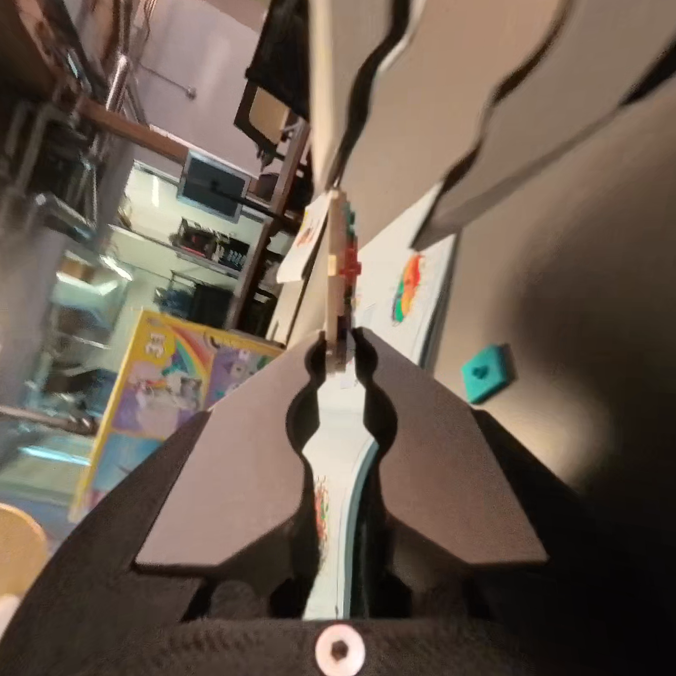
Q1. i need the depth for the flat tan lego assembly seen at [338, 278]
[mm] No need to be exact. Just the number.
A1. 119

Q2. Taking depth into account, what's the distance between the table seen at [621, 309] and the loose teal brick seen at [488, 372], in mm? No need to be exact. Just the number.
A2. 43

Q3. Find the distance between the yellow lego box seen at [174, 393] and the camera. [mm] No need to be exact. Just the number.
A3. 355

